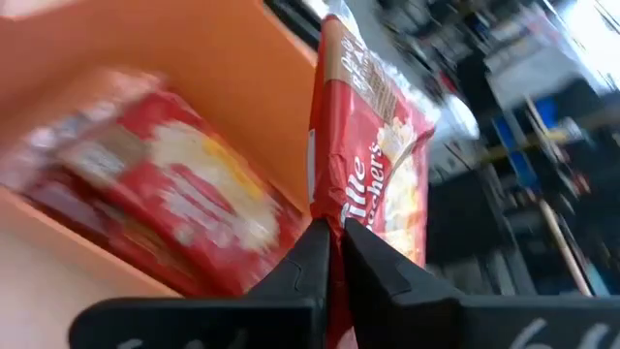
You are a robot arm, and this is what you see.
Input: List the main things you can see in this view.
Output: Red snack bags, an orange-brown box, black gripper fingers, blurry background clutter
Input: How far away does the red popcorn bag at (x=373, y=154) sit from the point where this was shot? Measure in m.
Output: Roughly 0.124 meters from the viewpoint.
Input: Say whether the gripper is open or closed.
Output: The gripper is closed on a red bag.
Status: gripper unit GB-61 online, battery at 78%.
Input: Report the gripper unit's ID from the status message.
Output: The gripper unit's ID is GB-61.
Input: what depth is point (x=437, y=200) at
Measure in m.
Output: Close to 2.229 meters.
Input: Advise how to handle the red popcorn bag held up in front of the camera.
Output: Grip it gently but firmly by its edge so the contents aren't crushed and the packaging doesn't tear.
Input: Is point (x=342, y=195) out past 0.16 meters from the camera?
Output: No
